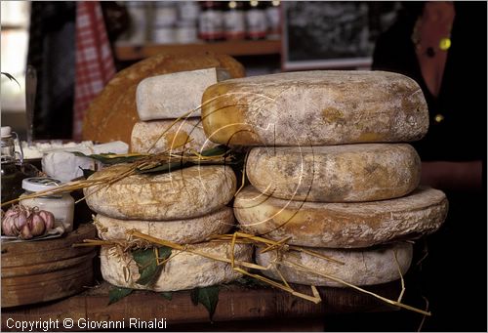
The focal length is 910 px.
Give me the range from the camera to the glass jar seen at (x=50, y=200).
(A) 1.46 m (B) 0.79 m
A
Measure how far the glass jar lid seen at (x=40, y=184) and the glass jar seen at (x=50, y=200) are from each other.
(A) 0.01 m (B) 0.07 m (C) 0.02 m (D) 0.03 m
D
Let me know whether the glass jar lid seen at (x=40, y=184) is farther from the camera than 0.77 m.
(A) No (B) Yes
B
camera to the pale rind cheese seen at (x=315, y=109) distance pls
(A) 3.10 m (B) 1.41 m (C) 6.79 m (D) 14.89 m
B
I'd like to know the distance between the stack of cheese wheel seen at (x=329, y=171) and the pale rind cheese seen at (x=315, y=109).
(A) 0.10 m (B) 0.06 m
A
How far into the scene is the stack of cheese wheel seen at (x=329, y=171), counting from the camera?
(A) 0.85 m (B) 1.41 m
B
